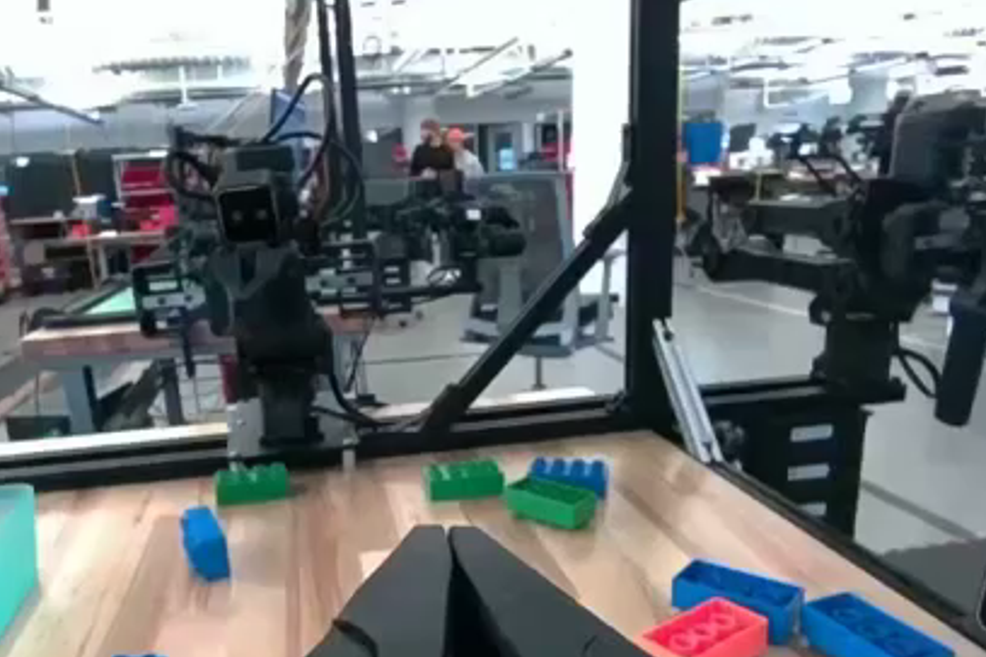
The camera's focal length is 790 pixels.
If you nudge a selection box from the blue block located at x=856, y=636 to the red-orange block located at x=706, y=641 on this image using arrow keys, do you press left or right?
Left
If this image were displayed normally, would the blue block located at x=856, y=636 show up on the left or right half?
Right
